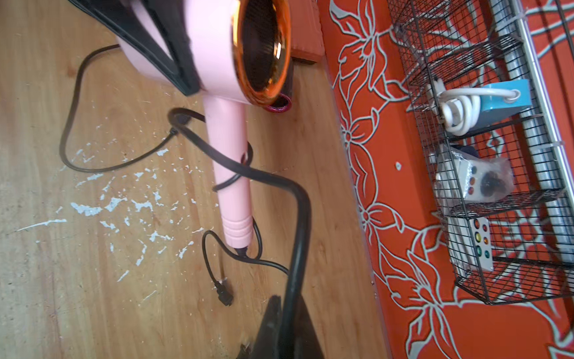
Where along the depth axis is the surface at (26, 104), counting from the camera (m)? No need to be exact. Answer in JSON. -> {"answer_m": 0.33}
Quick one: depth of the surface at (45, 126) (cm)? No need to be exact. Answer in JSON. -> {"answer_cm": 34}
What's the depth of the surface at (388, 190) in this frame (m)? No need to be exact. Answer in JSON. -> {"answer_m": 0.61}
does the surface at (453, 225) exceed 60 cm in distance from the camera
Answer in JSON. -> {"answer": false}
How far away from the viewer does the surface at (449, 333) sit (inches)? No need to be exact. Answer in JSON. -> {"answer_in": 21}
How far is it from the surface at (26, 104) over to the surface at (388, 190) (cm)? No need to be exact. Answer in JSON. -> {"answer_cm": 73}
